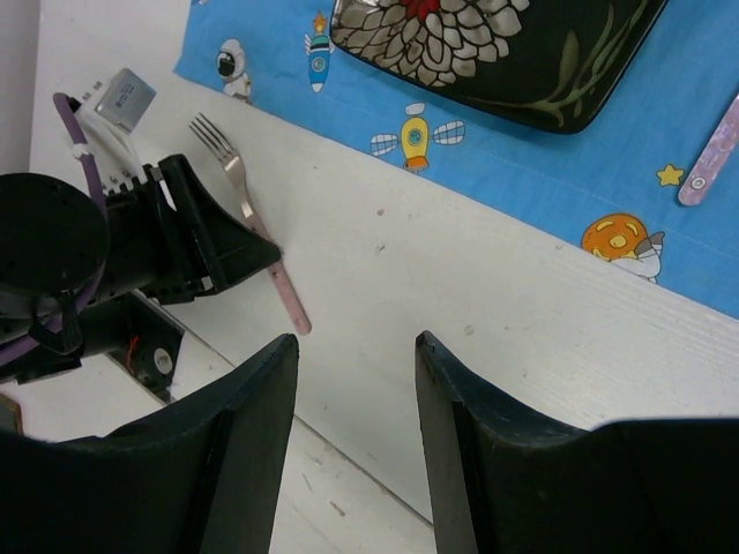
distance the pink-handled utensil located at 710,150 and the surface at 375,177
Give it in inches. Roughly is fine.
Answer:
8 inches
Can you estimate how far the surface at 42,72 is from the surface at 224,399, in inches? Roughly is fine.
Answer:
27 inches
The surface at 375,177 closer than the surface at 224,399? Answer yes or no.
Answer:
no
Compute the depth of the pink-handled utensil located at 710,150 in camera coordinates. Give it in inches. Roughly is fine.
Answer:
9 inches
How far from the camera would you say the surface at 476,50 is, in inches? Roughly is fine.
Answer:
11 inches
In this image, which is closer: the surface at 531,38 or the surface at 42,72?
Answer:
the surface at 531,38
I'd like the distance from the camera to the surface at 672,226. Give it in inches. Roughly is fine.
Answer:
10 inches
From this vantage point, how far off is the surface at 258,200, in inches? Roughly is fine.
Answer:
16 inches
